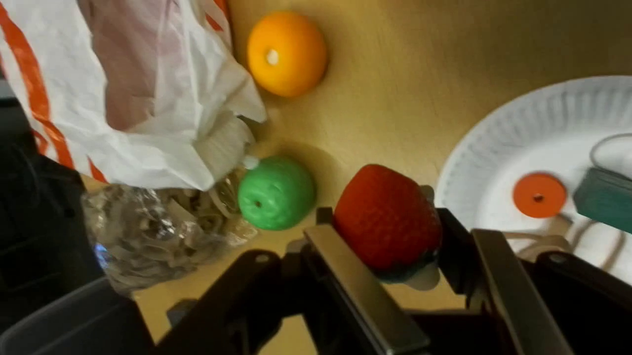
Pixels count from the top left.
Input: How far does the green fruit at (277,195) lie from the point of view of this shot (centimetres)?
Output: around 35.4 centimetres
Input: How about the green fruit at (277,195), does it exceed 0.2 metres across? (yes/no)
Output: no
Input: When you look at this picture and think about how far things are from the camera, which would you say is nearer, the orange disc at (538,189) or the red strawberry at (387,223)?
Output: the red strawberry
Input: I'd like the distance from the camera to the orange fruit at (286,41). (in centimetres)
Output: around 31.5 centimetres
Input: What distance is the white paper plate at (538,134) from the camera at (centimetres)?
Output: around 28.5 centimetres
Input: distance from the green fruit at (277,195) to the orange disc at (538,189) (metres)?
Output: around 0.226 metres
